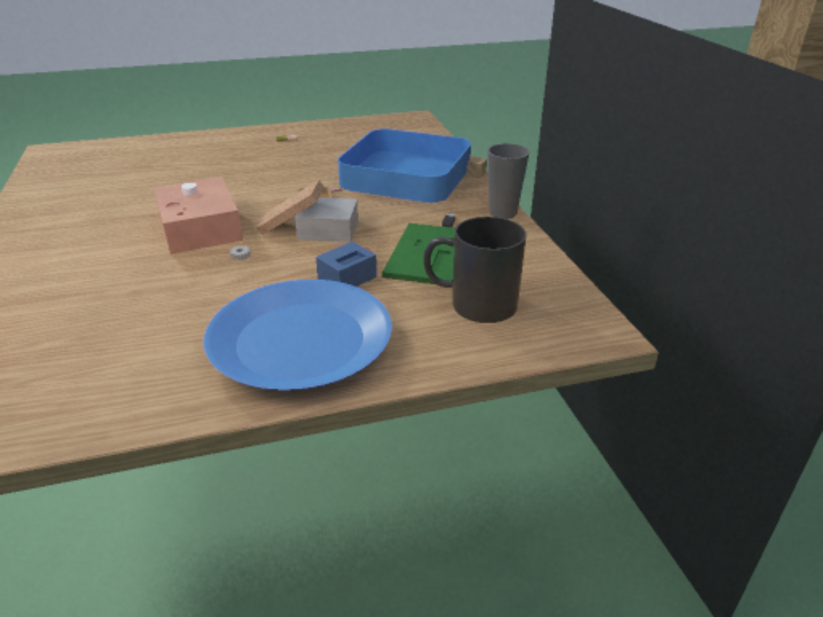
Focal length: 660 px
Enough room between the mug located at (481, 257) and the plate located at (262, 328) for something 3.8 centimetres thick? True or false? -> true
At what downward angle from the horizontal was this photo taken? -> about 34°
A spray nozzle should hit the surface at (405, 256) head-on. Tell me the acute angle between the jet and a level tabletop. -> about 90°
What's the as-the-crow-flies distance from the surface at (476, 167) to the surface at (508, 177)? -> about 19.7 centimetres
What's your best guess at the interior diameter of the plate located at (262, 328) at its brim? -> about 22.2 centimetres
